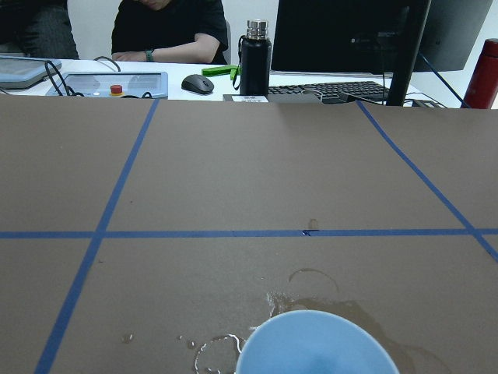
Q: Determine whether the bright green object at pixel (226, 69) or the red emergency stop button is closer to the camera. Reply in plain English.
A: Pretty sure it's the red emergency stop button.
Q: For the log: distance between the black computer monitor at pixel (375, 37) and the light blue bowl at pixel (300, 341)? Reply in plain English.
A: I'd say 0.765 m.
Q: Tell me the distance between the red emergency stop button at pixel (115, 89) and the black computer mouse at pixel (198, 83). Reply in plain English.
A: roughly 0.242 m
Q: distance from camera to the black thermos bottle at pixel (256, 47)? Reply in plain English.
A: Depth: 0.800 m.
